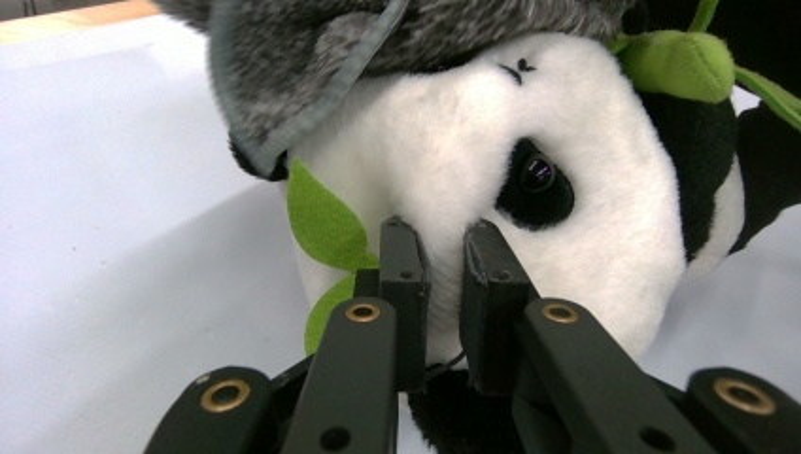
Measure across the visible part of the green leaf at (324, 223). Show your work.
True size ≈ 2.0 cm
Opposite edges: (301, 247), (344, 204)
Size in pixels = √((344 - 301)² + (247 - 204)²) = 61 px
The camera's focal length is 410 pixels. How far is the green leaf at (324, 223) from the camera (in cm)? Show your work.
Depth = focal length · true size / size in pixels = 410 · 2.0 / 61 = 13.4 cm
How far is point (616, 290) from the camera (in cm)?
10.2
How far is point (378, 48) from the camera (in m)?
0.13
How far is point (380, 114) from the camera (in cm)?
12.9
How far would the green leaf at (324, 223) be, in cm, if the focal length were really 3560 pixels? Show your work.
Depth = focal length · true size / size in pixels = 3560 · 2.0 / 61 = 116.7 cm
